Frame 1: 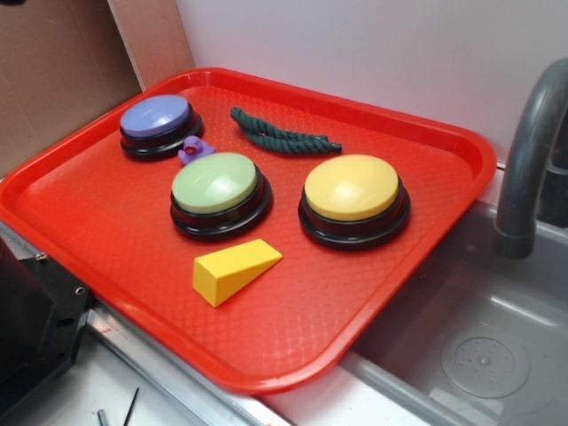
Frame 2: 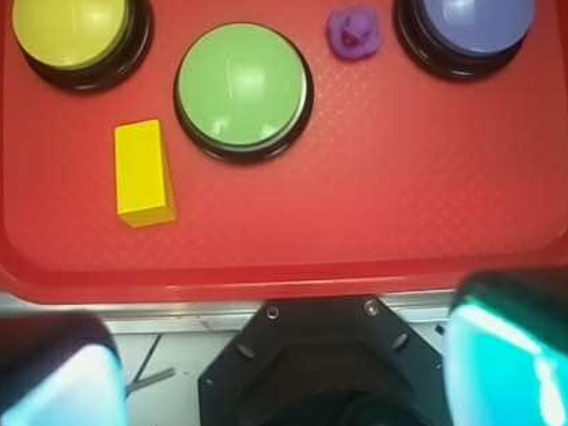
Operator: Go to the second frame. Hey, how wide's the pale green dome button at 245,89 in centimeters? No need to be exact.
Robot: 8
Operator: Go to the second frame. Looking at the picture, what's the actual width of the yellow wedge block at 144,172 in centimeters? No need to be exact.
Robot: 3
